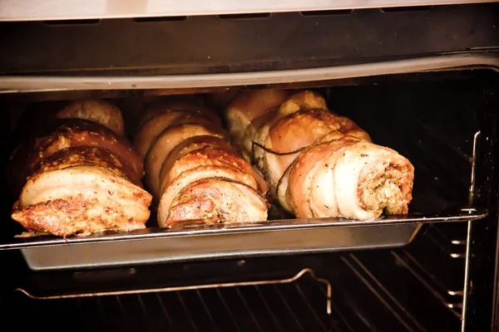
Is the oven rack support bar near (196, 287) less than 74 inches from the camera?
Yes
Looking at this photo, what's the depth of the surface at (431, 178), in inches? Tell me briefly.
Roughly 34.8 inches.
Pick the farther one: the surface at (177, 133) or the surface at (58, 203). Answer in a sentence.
The surface at (177, 133) is farther.
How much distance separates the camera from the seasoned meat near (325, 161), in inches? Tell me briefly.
Somewhere near 31.3 inches.
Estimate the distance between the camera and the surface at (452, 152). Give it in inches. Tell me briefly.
33.5 inches.
